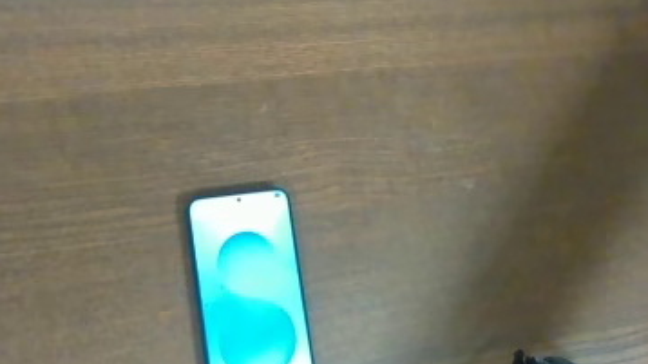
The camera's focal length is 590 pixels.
Need depth of the spot at pixel (466, 274) from the camera. I need it in centimeters. Reply in plain English.
=> I'd say 48.7 centimetres.
So how far away from us is the spot at pixel (609, 176) in this picture in centimeters? Reply in plain English.
=> It's roughly 55.9 centimetres from the lens.
Which is further into the scene, the spot at pixel (402, 176) or the spot at pixel (636, 49)? Reply in plain English.
=> That would be the spot at pixel (636, 49).
Tell me: the spot at pixel (545, 279) or the spot at pixel (261, 323), which is nearer the camera? Reply in plain English.
=> The nearer one is the spot at pixel (261, 323).
